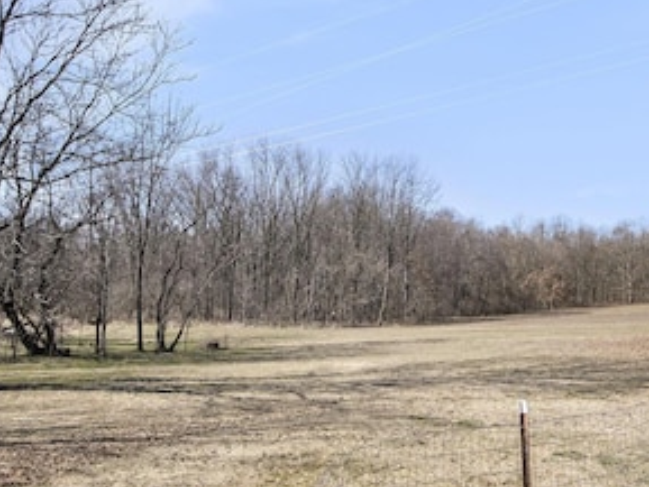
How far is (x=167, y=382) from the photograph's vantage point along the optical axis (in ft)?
57.6

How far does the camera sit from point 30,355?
2719 centimetres

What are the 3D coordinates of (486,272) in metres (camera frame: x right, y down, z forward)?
(14.85, 2.71, 75.79)

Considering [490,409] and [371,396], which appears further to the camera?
[371,396]

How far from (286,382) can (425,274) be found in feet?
167

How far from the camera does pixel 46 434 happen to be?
417 inches

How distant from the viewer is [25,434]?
10.6m

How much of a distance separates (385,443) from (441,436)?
810 mm

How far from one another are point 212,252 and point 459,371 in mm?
31254

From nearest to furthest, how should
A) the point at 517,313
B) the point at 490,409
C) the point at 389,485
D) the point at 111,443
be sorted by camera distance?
the point at 389,485, the point at 111,443, the point at 490,409, the point at 517,313

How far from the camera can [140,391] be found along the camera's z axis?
1564 cm

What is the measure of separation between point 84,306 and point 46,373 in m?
9.28

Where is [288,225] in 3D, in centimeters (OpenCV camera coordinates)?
(-257, -127, 5999)

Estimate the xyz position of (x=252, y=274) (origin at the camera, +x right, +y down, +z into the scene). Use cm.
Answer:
(-500, 222, 5809)

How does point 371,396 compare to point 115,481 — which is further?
point 371,396

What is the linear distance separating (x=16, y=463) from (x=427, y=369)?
12.0 metres

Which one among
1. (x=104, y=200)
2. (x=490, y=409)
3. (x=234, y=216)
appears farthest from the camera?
(x=234, y=216)

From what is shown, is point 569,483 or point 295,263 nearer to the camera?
point 569,483

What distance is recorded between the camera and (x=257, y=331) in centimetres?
4868

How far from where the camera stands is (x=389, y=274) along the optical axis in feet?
204

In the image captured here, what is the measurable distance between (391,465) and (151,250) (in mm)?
24527

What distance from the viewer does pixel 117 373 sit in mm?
20191

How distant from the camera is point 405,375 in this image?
58.3ft
